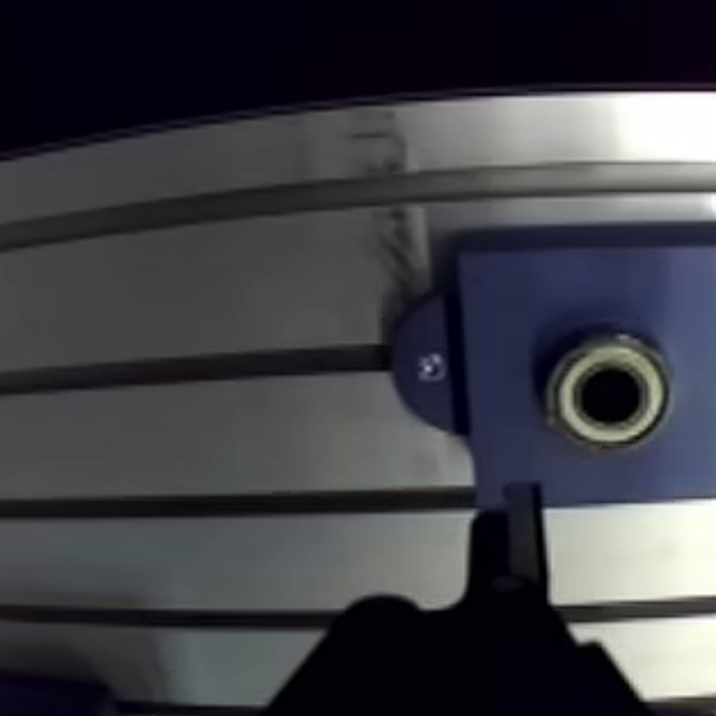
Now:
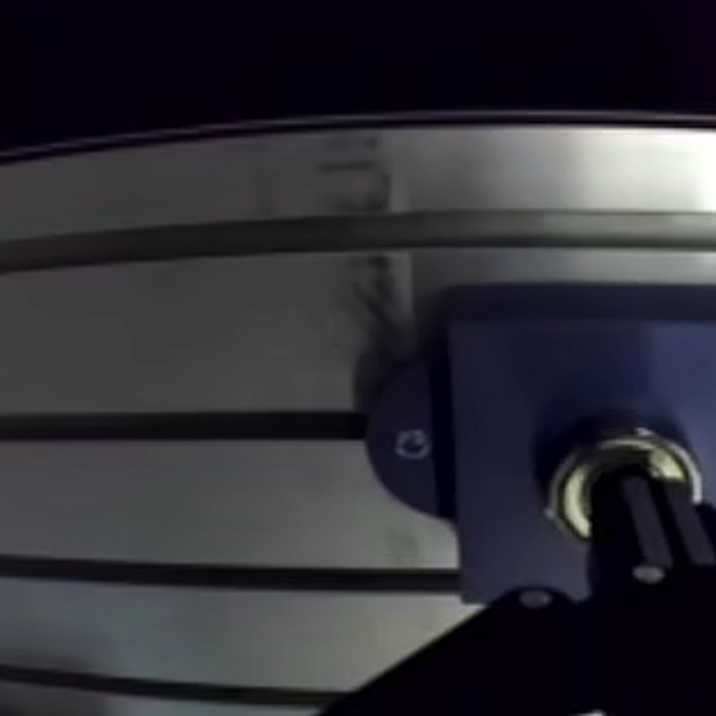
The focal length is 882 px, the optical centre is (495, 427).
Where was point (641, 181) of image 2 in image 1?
[616, 136]
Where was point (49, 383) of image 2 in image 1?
[109, 335]
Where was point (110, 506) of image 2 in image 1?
[164, 445]
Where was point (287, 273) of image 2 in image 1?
[319, 227]
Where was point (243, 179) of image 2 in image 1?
[280, 148]
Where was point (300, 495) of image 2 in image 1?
[335, 424]
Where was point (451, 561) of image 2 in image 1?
[467, 476]
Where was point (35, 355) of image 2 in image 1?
[97, 311]
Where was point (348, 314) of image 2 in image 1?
[373, 260]
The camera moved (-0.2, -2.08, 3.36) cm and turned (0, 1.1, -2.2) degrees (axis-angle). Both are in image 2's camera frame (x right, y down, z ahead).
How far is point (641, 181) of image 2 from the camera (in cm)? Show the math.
In image 1: (616, 136)
Lens distortion: too large to triangulate
Depth by eye ≈ 18.9 cm
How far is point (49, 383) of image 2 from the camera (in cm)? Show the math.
In image 1: (109, 335)
Lens distortion: too large to triangulate
Depth by eye ≈ 21.4 cm
